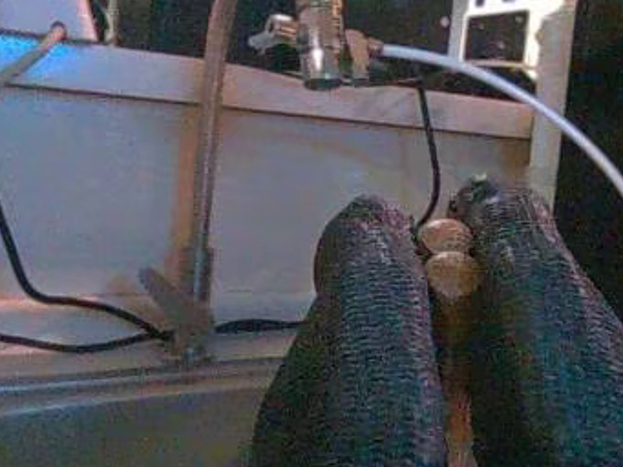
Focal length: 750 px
Measured from the camera, point <448, 117> is 709 mm away.
Judging by eye, point <477, 230> is 86 mm from the camera.
In the real scene, point <477, 230> and point <70, 170> are separated by 515 mm, point to point.
The distance between the lens and point <70, 170> is 561 mm.
The vector from point <114, 176> to point <329, 407> has a length of 536 mm.
